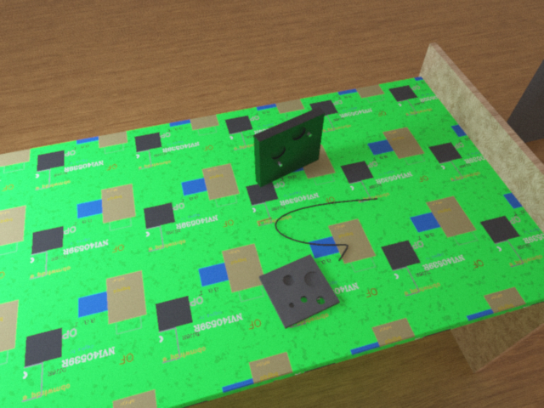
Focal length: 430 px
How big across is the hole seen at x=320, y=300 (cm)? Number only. 1.9
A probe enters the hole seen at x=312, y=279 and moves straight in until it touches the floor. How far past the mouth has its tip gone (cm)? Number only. 0.5
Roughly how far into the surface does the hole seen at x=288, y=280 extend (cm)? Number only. 0.7
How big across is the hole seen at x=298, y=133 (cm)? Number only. 3.9
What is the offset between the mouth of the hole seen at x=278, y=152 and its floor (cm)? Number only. 0.5
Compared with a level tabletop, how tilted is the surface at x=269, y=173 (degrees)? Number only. 90
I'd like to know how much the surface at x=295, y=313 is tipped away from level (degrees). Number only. 0
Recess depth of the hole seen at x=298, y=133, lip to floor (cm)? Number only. 0.7
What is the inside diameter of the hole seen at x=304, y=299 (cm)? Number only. 1.5
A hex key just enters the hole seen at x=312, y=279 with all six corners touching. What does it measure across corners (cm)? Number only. 3.6
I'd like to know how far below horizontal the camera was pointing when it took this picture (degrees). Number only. 53
